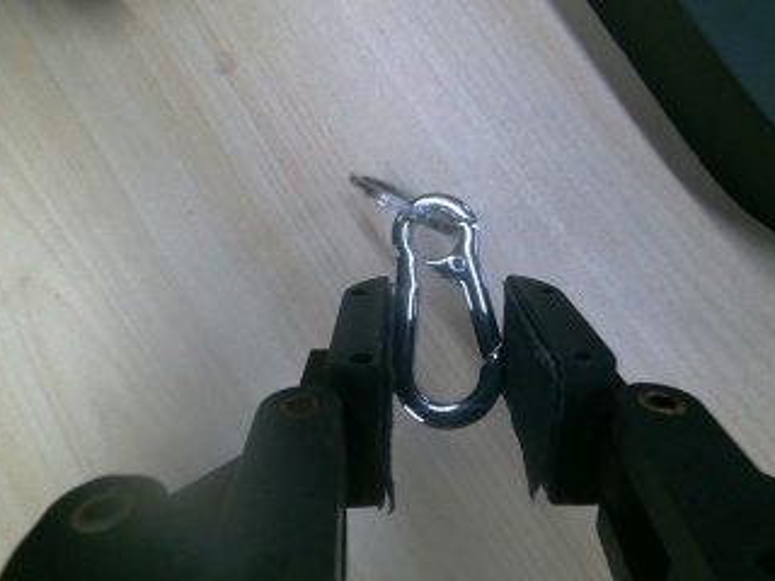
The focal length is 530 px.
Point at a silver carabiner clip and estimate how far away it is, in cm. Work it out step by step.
Pixel: (434, 211)
Edge pixels: (414, 199), (461, 424)
Apparent span = sqrt((461 - 414)^2 + (424 - 199)^2) = 230 px
Physical span ≈ 4.7 cm
Distance = focal length * physical span / apparent span = 530 * 4.7 / 230 = 10.8 cm
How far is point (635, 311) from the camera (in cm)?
13.2
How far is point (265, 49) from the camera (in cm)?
14.2
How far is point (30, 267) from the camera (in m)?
0.146
